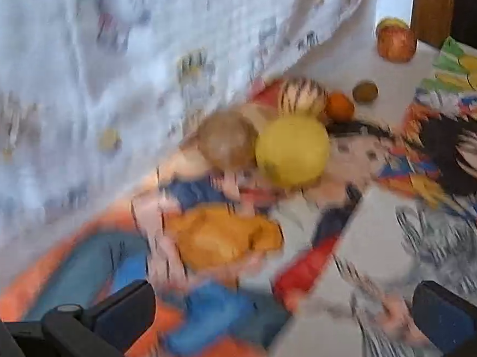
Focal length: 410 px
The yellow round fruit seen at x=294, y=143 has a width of 5.4cm.
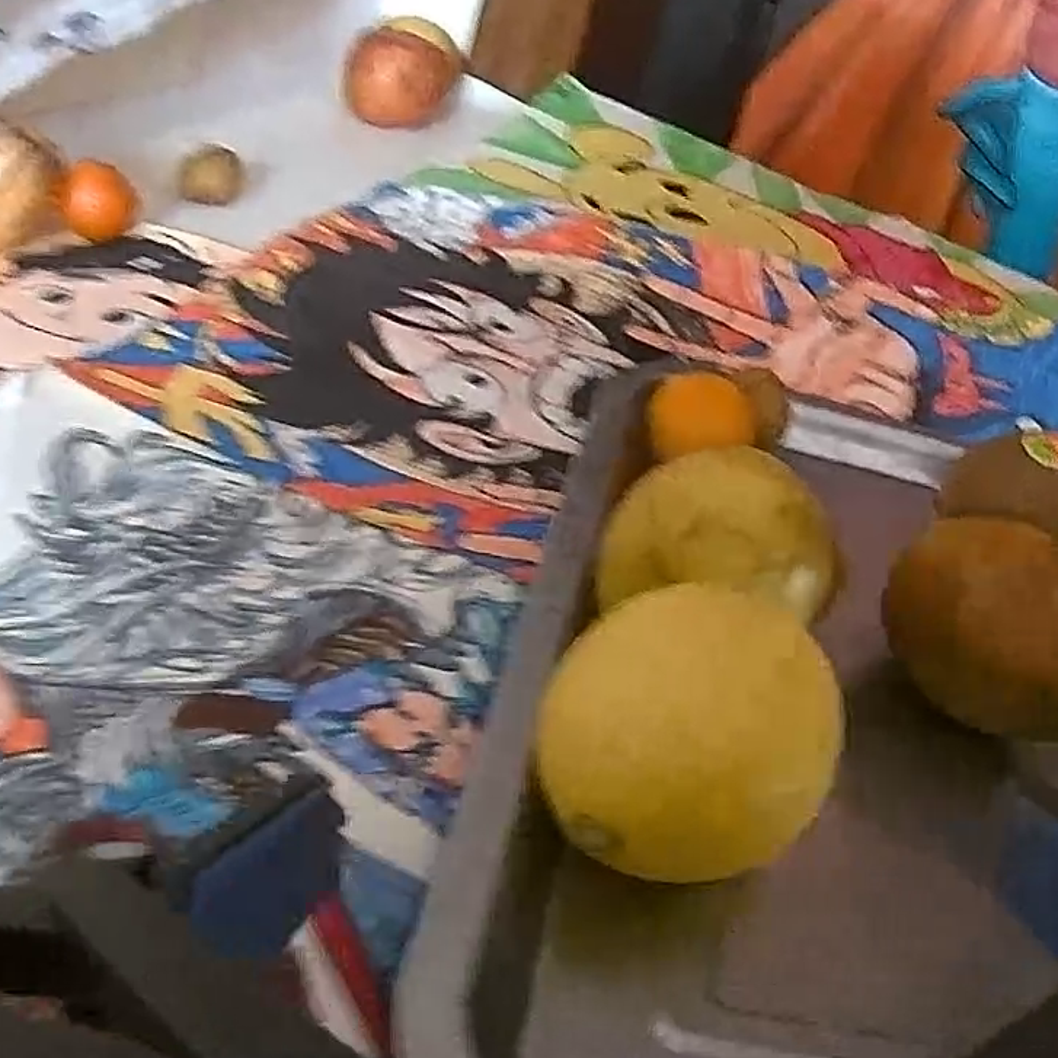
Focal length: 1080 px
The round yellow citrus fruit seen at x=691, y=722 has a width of 5.5cm.
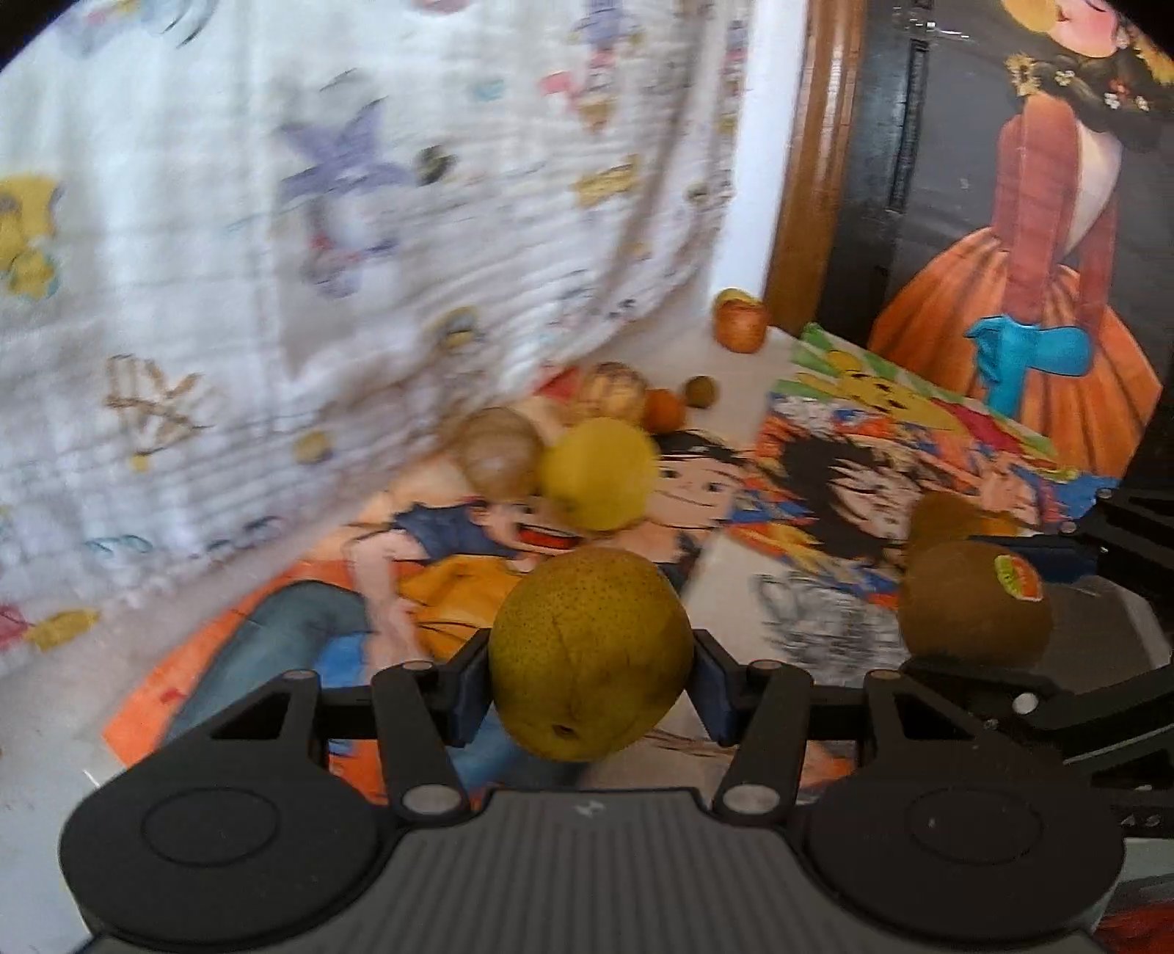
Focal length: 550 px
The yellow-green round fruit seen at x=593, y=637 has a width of 5.1cm.
